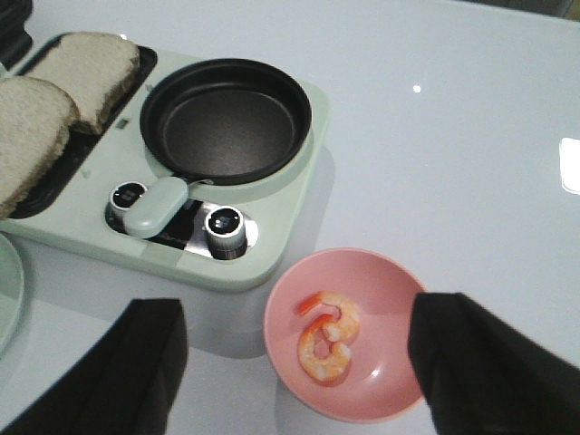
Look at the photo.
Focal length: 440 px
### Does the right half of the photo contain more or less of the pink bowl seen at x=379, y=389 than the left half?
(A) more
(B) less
(A) more

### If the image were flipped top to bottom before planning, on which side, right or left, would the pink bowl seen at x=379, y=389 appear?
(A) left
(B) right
(B) right

